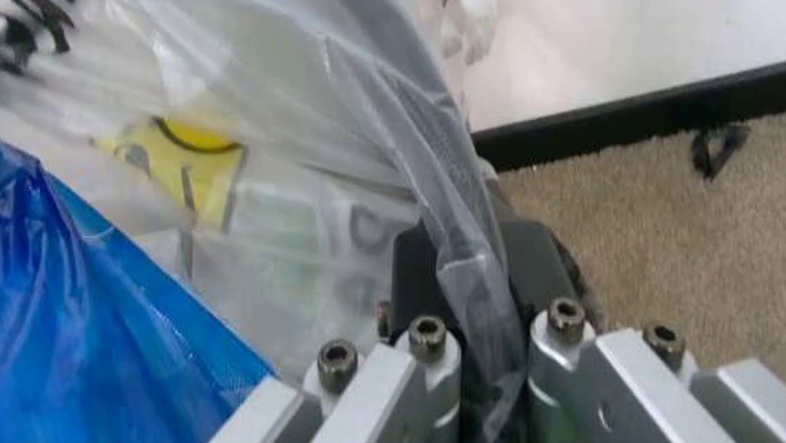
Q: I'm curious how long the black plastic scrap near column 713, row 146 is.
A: It comes to about 67 millimeters.
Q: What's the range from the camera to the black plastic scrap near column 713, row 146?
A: Somewhere near 501 millimeters.
